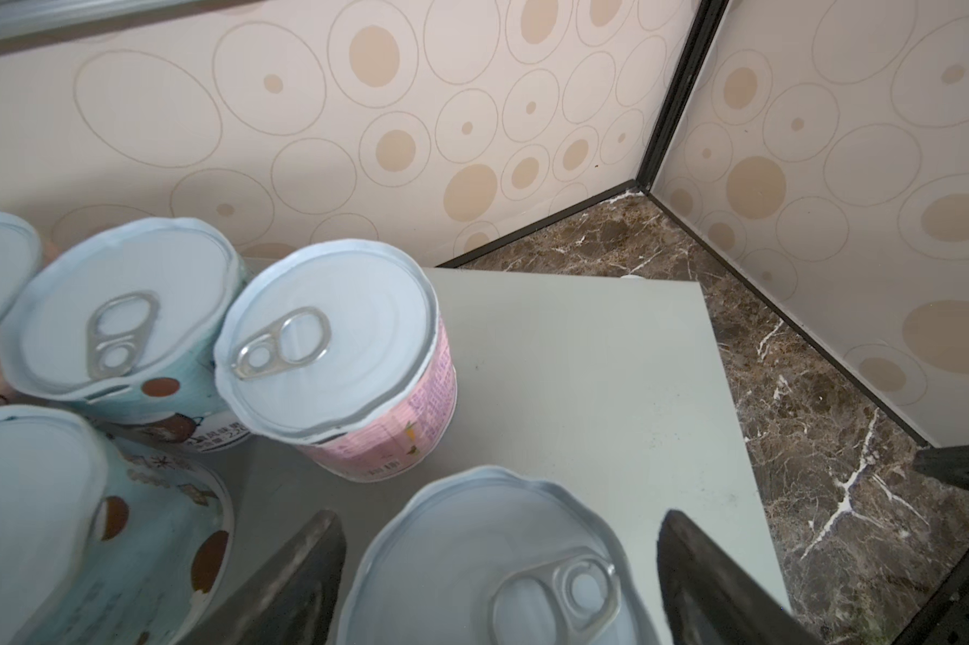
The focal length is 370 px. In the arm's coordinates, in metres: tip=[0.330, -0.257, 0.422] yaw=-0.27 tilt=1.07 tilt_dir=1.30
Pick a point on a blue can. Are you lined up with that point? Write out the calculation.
Blue can: pixel (118, 314)
Where the gripper would land if lowered straight down: (496, 536)
Gap right in the image ~ -0.135 m
Gap up in the image ~ 0.067 m
Image right, in the arm's axes = (cos(yaw), sin(yaw)) = (cos(-0.27), sin(-0.27)) = (0.964, -0.267)
Image up, in the arm's axes = (-sin(yaw), cos(yaw)) = (0.267, 0.964)
Move = gap right * image right + gap up * image up = -0.135 * (0.964, -0.267) + 0.067 * (0.267, 0.964) = (-0.112, 0.101) m
New position = tip + move = (0.330, -0.257) + (-0.112, 0.101) = (0.218, -0.156) m
Length of the move = sqrt((-0.112)**2 + 0.101**2) = 0.151 m
Lined up (within 0.02 m)? 0.151 >= 0.02, so no
